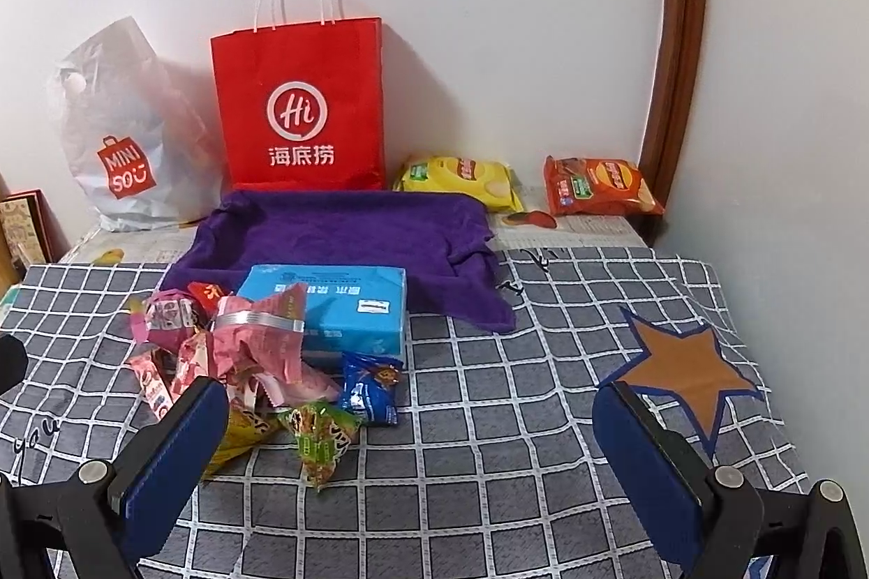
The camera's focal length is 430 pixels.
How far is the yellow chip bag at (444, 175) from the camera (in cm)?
64.3
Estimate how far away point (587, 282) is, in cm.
48.1
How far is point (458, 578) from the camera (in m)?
0.222
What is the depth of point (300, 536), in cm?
24.4
